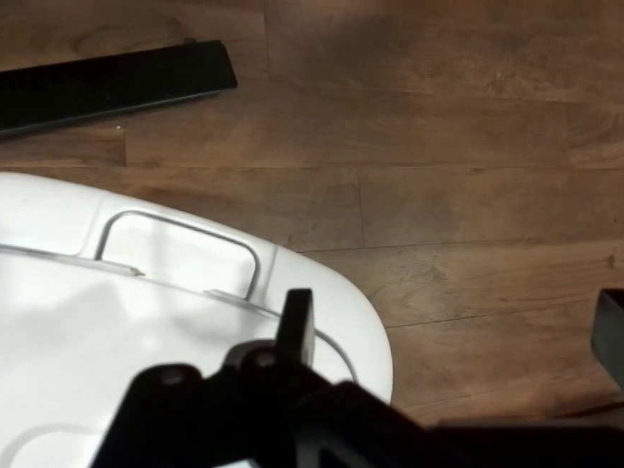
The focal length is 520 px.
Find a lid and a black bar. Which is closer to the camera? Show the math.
Lid: at (44, 335), depth ≈ 26.3 cm
Black bar: at (64, 95), depth ≈ 72.6 cm
Compare the depths: 26.3 < 72.6
Closer to the camera: lid
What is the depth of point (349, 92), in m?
0.976
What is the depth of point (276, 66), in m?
0.930
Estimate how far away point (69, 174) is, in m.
0.800
